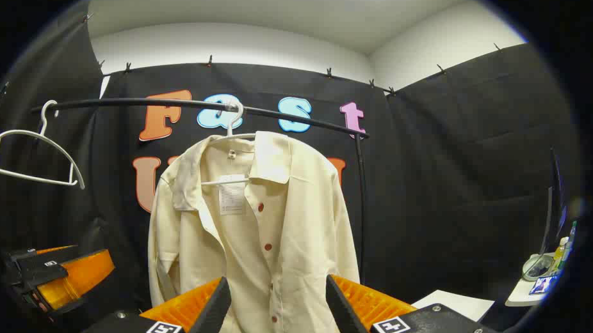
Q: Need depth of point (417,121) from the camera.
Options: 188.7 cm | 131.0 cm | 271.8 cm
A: 131.0 cm
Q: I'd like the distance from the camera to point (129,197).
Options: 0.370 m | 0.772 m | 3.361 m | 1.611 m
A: 0.772 m
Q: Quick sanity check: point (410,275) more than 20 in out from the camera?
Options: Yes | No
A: Yes
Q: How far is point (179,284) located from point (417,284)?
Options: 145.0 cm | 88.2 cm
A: 145.0 cm
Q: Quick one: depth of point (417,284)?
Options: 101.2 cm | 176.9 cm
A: 101.2 cm
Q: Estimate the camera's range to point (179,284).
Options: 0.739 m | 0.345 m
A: 0.345 m
